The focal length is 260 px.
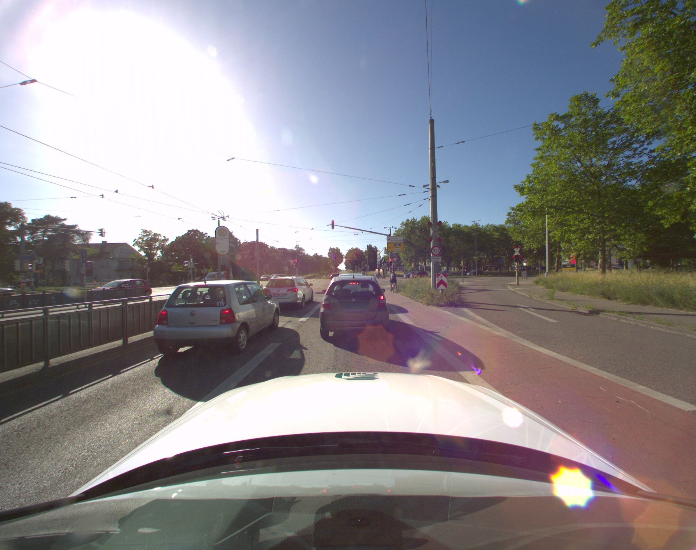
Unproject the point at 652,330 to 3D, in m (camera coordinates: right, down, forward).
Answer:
(7.77, 1.47, 6.76)

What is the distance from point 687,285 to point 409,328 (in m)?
11.1

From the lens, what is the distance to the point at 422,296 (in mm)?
14194

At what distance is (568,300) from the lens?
11874 millimetres

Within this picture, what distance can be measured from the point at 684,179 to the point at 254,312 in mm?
17096

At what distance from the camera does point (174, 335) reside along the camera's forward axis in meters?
4.60

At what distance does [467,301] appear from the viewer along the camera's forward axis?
46.2 ft

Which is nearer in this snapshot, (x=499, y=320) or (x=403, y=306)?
(x=499, y=320)

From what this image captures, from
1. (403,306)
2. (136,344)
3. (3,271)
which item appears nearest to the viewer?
(136,344)

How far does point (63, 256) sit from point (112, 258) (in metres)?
10.2

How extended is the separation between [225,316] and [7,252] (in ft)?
292

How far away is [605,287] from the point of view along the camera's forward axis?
507 inches

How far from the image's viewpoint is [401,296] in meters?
17.1

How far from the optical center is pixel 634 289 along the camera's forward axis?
11.0 meters

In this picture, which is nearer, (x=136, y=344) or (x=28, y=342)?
(x=28, y=342)

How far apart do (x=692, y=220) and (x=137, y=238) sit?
296ft

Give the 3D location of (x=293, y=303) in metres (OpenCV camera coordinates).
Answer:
(-2.57, 1.27, 11.26)

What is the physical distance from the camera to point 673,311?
8645mm

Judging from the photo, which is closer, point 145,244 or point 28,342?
point 28,342

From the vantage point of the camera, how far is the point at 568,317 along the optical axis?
351 inches

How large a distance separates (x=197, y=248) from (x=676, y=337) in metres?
74.5

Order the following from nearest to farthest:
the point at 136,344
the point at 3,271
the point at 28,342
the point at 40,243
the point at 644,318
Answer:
the point at 28,342
the point at 136,344
the point at 644,318
the point at 3,271
the point at 40,243

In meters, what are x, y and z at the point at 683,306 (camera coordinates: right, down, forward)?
(11.19, 1.09, 8.82)
